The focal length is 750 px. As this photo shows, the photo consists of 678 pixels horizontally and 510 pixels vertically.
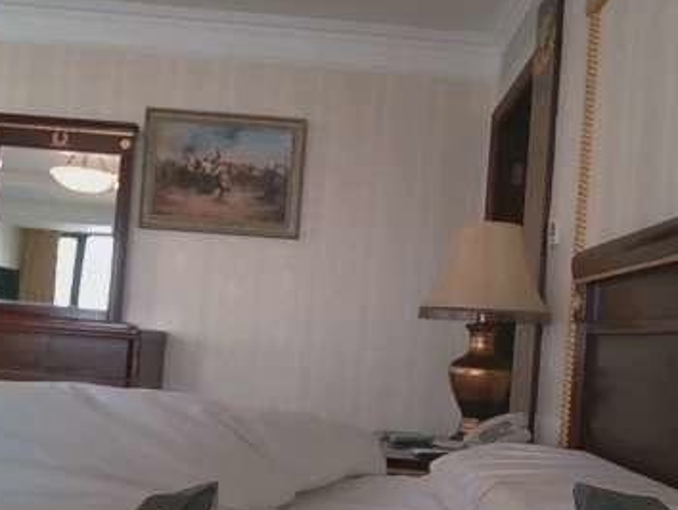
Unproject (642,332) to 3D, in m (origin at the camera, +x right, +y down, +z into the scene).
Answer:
(0.651, 0.166, 1.578)

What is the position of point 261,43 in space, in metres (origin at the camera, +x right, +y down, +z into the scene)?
(-0.387, -1.056, 3.891)

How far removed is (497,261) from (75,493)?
1796mm

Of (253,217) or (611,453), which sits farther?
(253,217)

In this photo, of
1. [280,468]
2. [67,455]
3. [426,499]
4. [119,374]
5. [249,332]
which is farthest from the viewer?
[249,332]

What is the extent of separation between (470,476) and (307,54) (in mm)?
2878

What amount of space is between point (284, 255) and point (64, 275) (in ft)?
3.558

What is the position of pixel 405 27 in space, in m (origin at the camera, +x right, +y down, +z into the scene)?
(0.333, -1.129, 3.860)

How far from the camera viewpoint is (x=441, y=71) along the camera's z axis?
388.0cm

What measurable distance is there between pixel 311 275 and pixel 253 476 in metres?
2.601

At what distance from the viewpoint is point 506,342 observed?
2.828 meters

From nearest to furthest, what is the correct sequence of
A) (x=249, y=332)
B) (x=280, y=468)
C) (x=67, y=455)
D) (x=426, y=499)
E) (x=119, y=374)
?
(x=67, y=455) → (x=280, y=468) → (x=426, y=499) → (x=119, y=374) → (x=249, y=332)

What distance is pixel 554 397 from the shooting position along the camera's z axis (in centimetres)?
230.8

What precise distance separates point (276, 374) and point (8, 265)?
4.649 ft

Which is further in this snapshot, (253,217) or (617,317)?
(253,217)

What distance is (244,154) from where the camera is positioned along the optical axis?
3.820 m

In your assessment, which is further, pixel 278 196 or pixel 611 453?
pixel 278 196

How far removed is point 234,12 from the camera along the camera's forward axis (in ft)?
12.639

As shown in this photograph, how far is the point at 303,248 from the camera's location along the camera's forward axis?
3.779 meters

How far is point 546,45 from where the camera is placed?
109.25 inches

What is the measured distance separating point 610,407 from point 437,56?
2548mm

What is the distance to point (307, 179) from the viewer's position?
3.817 metres

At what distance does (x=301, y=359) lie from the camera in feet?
12.198
